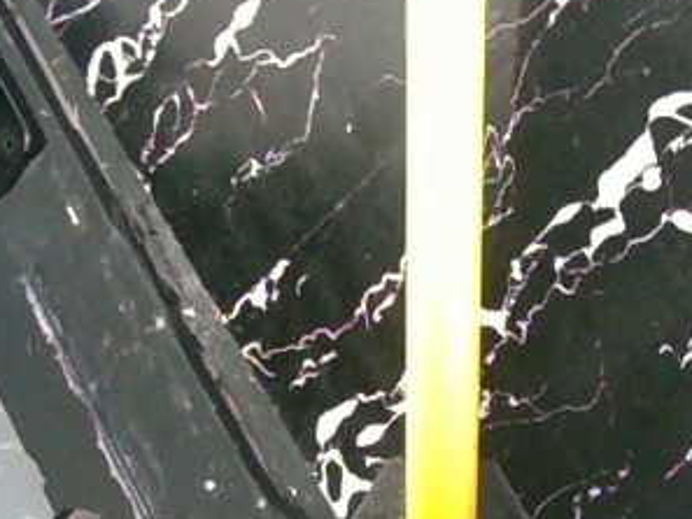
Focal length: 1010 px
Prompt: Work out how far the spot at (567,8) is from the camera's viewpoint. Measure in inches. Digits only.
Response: 14.0

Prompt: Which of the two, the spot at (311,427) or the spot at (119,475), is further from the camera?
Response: spot at (119,475)

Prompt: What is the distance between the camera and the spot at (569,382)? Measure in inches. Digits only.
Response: 13.9

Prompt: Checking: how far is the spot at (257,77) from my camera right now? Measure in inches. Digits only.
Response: 17.2

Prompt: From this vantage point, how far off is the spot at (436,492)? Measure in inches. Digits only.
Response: 3.4

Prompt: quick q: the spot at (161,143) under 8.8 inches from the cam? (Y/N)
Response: N

